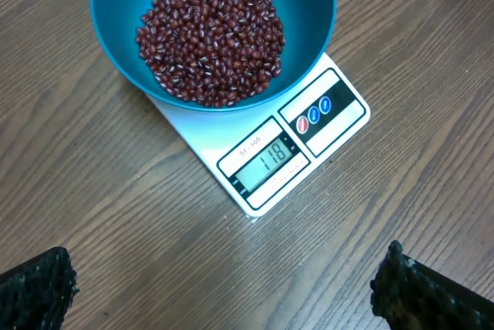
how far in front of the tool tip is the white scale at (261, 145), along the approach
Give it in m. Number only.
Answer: 0.188
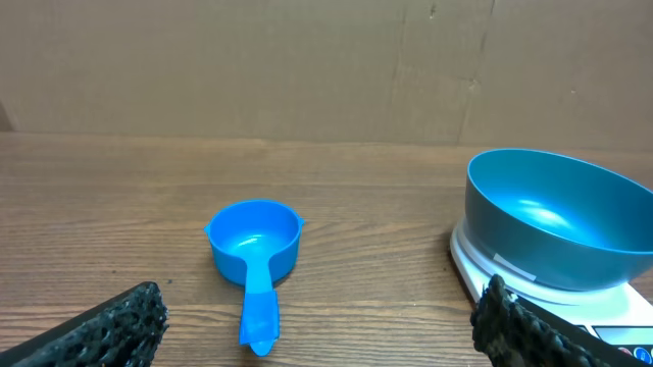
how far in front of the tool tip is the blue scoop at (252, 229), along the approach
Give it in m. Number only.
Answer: 0.227
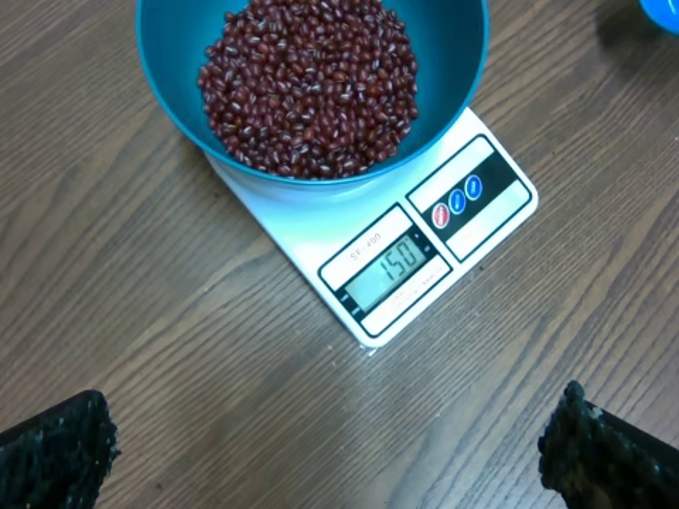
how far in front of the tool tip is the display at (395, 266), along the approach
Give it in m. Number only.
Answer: 0.183
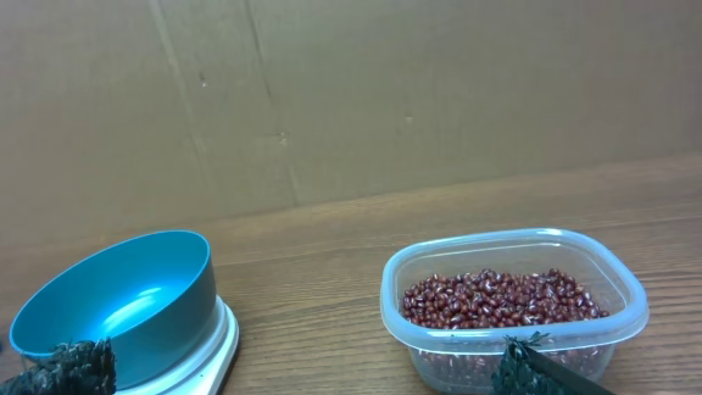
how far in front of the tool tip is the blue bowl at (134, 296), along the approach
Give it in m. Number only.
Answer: 0.267
